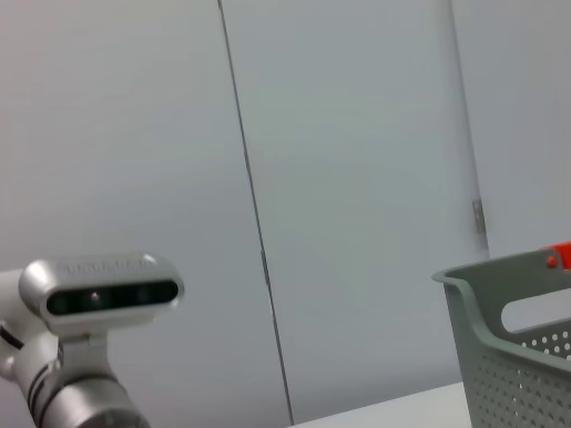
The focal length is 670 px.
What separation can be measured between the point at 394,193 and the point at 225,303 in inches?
10.59

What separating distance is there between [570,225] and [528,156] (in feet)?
0.330

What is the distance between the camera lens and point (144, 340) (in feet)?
2.896

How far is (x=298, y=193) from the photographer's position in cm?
89.1

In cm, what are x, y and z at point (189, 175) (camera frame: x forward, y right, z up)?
(87.8, -12.6, 5.0)

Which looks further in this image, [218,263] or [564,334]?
[218,263]

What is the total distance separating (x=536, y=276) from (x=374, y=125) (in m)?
0.382

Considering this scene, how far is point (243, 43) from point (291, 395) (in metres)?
0.470

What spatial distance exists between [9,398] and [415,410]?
1.659ft

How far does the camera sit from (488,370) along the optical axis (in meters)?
0.475

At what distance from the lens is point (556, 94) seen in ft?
2.475

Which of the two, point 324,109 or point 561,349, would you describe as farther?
point 324,109

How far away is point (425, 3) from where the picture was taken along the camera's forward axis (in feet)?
2.921

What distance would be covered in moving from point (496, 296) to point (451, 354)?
38.8 centimetres

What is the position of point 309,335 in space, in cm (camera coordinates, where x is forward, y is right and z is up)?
(90.2, 3.3, -16.3)

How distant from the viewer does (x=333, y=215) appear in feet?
2.940

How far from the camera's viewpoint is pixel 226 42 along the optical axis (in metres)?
0.874

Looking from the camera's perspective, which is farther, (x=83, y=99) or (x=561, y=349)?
(x=83, y=99)

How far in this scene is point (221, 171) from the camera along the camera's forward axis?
0.881 metres

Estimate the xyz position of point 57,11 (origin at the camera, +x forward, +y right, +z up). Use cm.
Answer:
(85.4, -28.5, 25.3)

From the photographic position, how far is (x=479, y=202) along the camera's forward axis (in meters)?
0.903
